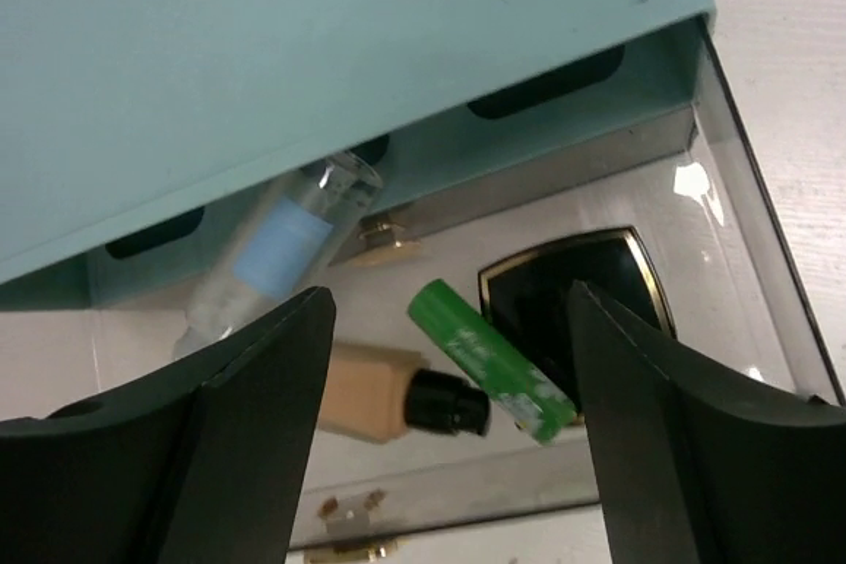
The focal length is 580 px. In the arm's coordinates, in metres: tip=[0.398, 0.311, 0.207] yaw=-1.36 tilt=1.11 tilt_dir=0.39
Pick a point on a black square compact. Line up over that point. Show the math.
Black square compact: at (544, 294)
Going straight down, the gripper lands at: (520, 309)
Gap right in the picture ≈ 0.009 m
Gap up in the picture ≈ 0.005 m
Picture right, in the arm's axes = (cos(yaw), sin(yaw)) = (cos(-1.36), sin(-1.36)) = (0.209, -0.978)
Picture up, in the arm's axes = (-sin(yaw), cos(yaw)) = (0.978, 0.209)
Move = gap right * picture right + gap up * picture up = 0.009 * (0.209, -0.978) + 0.005 * (0.978, 0.209) = (0.007, -0.008) m
New position = tip + move = (0.398, 0.311) + (0.007, -0.008) = (0.405, 0.303) m
Distance to move = sqrt(0.007^2 + (-0.008)^2) = 0.011 m
Lined up before moving (within 0.02 m)? 0.011 < 0.02, so yes
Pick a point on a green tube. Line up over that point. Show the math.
Green tube: at (490, 361)
Going straight down, the gripper lands at: (520, 309)
Gap right in the picture ≈ -0.008 m
Gap up in the picture ≈ -0.018 m
Picture right, in the arm's axes = (cos(yaw), sin(yaw)) = (cos(-1.36), sin(-1.36)) = (0.209, -0.978)
Picture up, in the arm's axes = (-sin(yaw), cos(yaw)) = (0.978, 0.209)
Move = gap right * picture right + gap up * picture up = -0.008 * (0.209, -0.978) + (-0.018) * (0.978, 0.209) = (-0.019, 0.004) m
New position = tip + move = (0.398, 0.311) + (-0.019, 0.004) = (0.379, 0.315) m
Distance to move = sqrt((-0.019)^2 + 0.004^2) = 0.019 m
Lined up before moving (within 0.02 m)? 0.019 < 0.02, so yes
